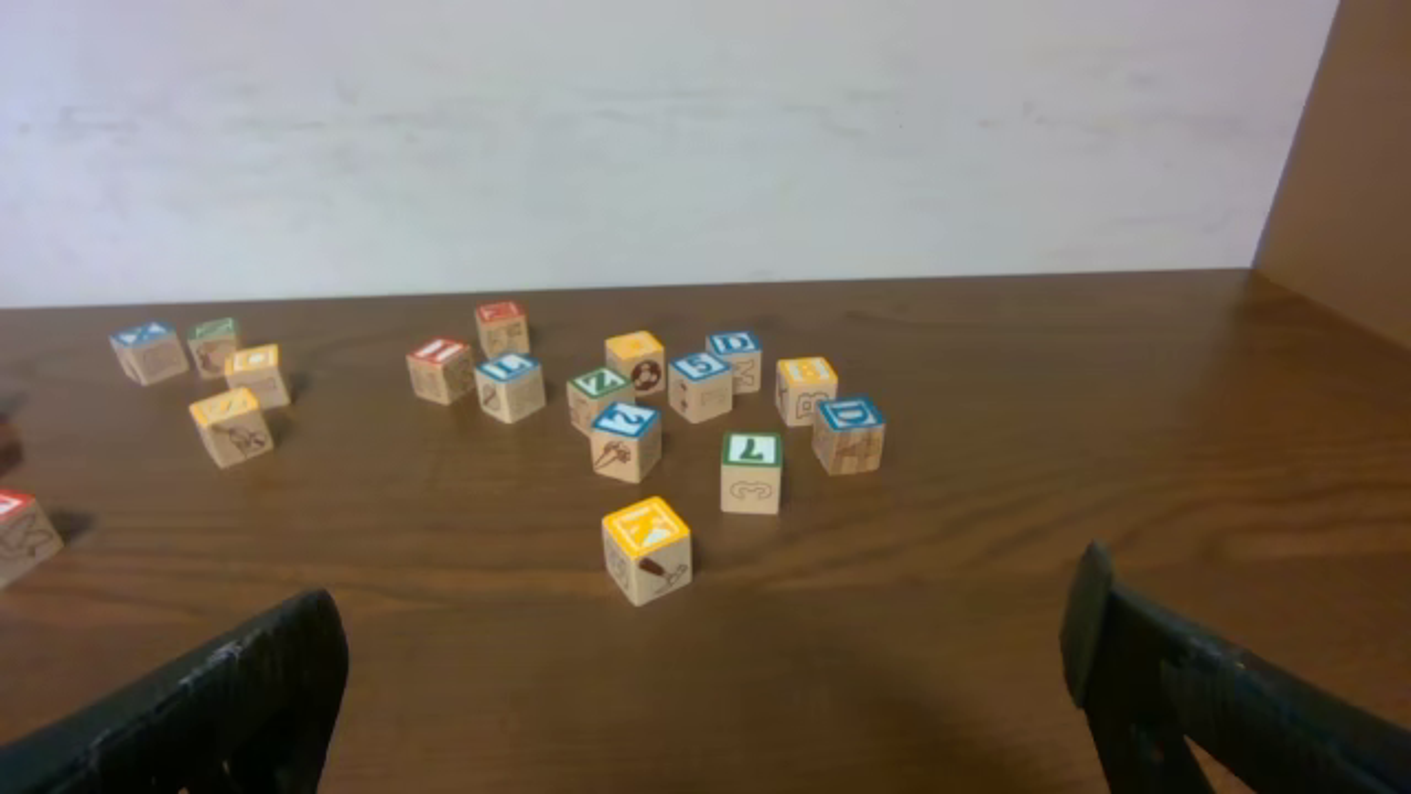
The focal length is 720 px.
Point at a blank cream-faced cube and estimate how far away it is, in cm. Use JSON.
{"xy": [148, 351], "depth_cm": 48.5}
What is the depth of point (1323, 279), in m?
0.581
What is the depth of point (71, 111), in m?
0.516
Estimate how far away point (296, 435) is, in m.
0.436
